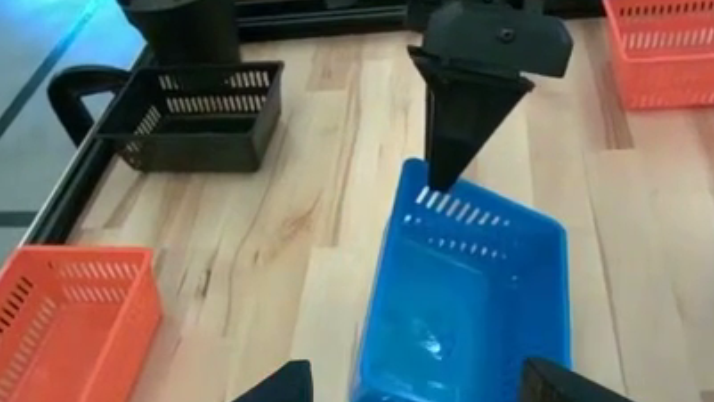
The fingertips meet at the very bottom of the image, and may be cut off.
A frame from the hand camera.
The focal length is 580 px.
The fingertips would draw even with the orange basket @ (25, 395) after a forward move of 26 centimeters.
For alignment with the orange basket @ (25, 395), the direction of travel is left.
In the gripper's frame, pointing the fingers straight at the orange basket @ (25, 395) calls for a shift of 25 centimeters to the left and 16 centimeters down.
